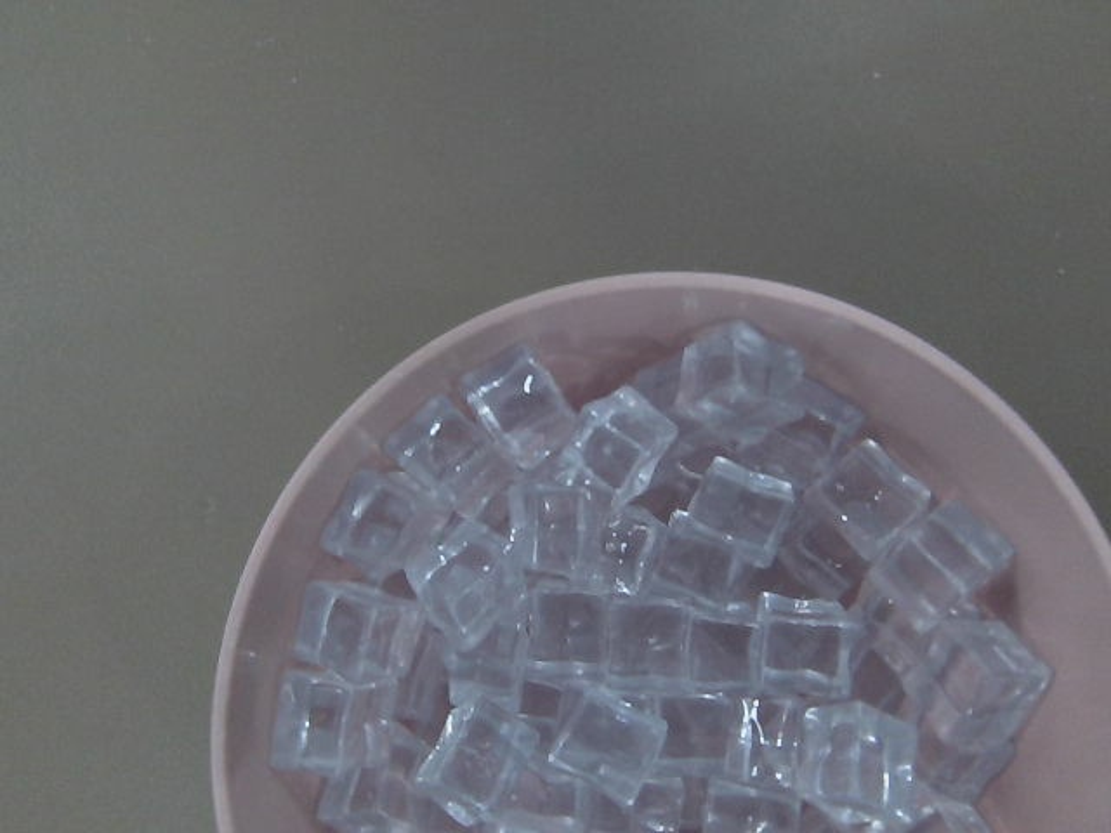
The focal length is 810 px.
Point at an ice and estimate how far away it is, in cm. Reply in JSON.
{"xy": [514, 398], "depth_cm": 20.5}
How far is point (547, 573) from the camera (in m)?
0.22
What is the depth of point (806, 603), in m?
0.23
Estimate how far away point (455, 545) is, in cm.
21.1
